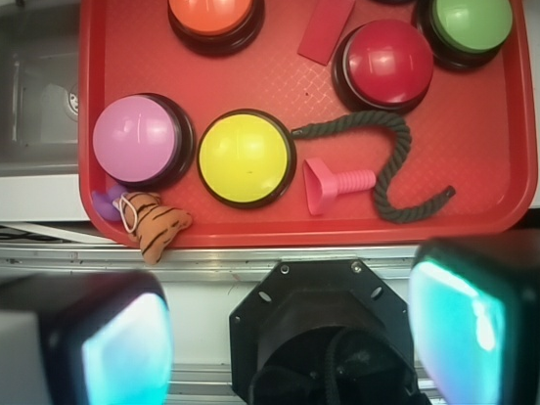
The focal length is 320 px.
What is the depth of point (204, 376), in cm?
27.9
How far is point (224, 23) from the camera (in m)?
0.27
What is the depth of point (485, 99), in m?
0.30
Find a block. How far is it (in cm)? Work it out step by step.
Pixel: (327, 26)
Edges: (310, 19), (340, 32)
Size in pixels = √((340 − 310)² + (32 − 19)²) = 33 px
Actual size ≈ 3.0 cm
Depth = focal length × actual size ÷ size in pixels = 320 × 3.0 ÷ 33 = 29.1 cm
